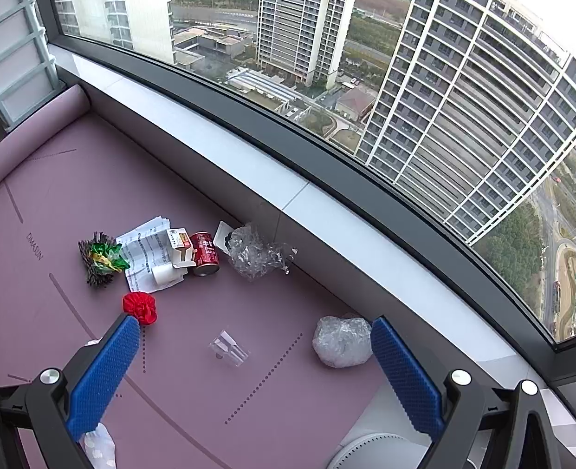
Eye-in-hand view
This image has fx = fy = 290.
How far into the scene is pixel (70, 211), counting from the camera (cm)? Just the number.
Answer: 66.6
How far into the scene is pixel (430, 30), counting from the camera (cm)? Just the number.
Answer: 38.3
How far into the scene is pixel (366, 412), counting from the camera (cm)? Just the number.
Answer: 55.3
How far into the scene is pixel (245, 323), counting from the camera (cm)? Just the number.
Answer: 61.5
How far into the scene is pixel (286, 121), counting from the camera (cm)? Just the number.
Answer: 68.0
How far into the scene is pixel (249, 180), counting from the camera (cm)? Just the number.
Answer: 60.6
